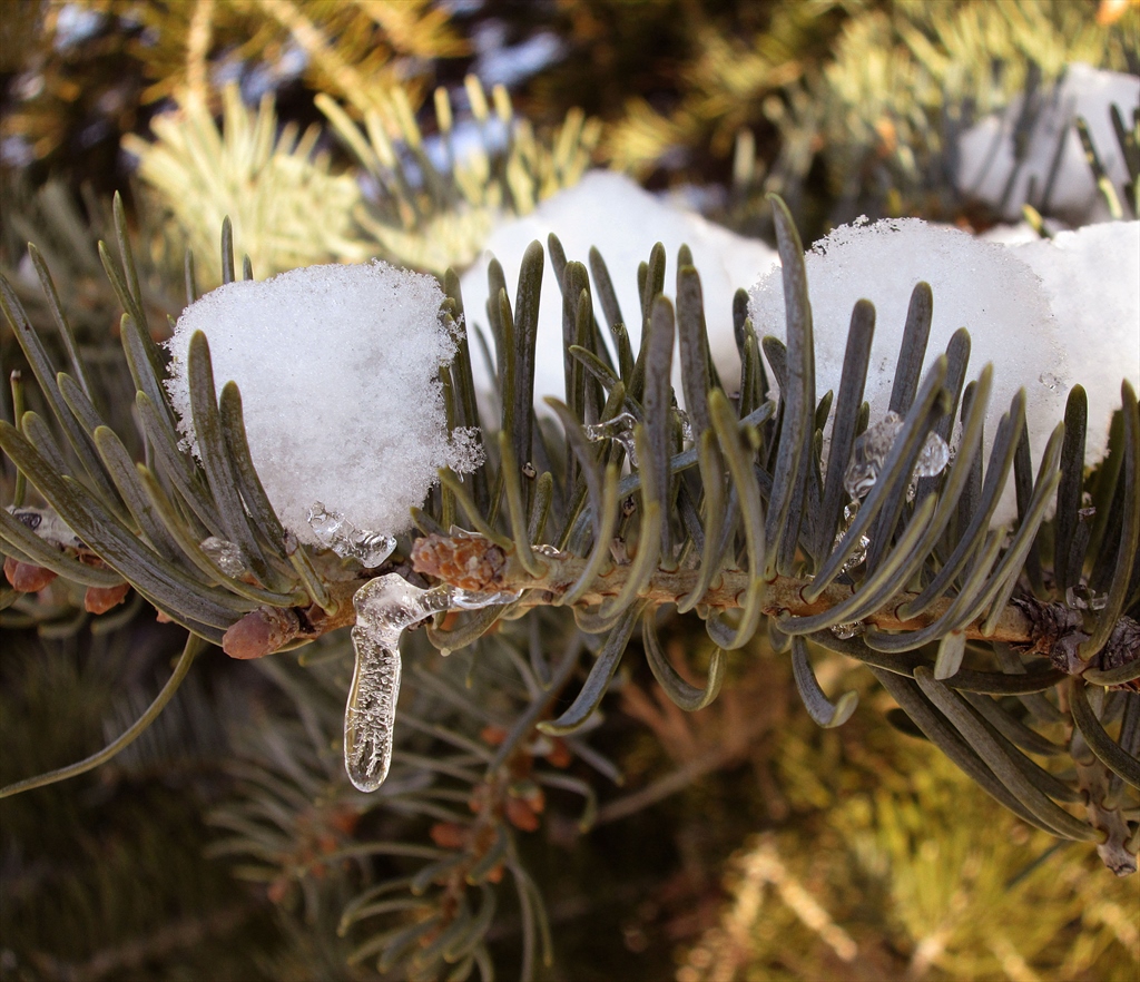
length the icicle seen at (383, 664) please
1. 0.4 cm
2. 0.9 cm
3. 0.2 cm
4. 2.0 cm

4

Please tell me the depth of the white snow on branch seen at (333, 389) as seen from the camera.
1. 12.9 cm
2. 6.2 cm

1

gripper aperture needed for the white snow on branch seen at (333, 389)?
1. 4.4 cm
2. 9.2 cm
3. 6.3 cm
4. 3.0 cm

4

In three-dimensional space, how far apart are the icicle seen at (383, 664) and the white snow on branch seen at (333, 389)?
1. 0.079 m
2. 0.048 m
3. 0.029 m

3

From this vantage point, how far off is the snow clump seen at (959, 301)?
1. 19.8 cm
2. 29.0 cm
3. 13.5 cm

3

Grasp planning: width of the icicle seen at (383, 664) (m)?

0.005 m

